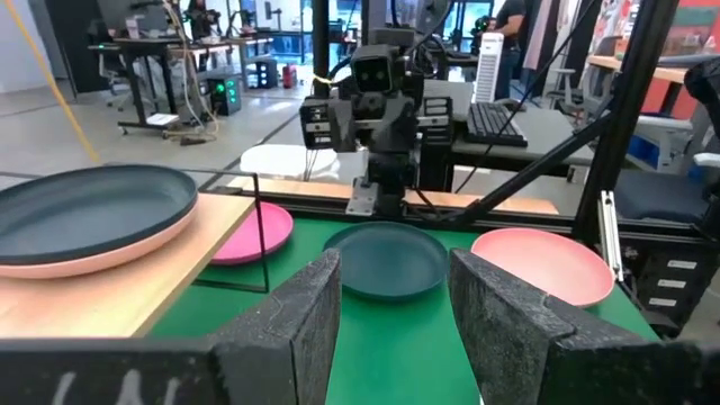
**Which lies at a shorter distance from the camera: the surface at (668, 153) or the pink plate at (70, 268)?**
the pink plate at (70, 268)

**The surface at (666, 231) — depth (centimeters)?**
70.0 cm

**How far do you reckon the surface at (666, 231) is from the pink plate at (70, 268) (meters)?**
0.922 m

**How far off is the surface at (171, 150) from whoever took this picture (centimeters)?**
332.7 cm

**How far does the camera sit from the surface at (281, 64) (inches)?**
198.1 in

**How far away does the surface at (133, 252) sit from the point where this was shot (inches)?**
12.2 in

